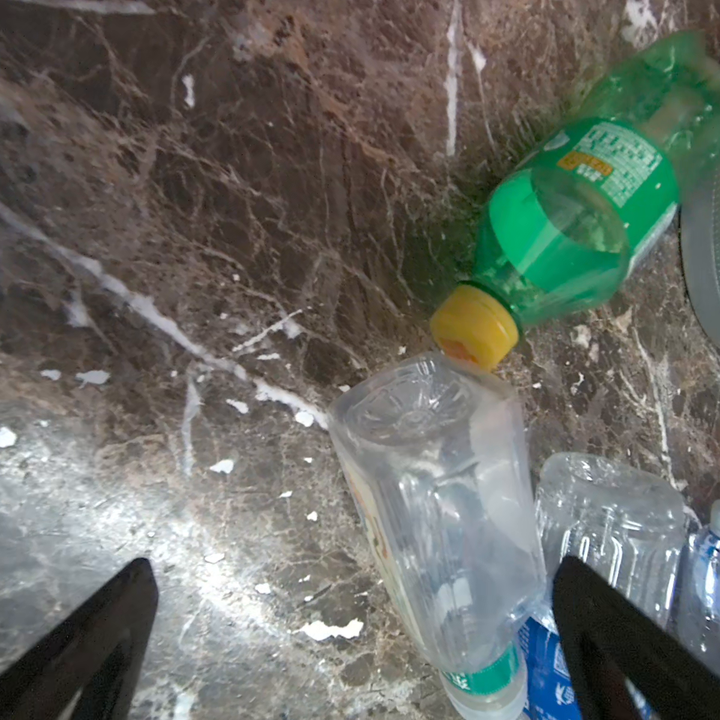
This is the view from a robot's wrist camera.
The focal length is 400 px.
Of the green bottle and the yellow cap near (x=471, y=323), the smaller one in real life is the yellow cap.
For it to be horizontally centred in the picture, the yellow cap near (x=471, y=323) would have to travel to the left.
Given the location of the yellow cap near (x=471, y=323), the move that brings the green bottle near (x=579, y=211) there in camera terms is 1.5 inches left, 1.4 inches down and 0.1 inches forward.
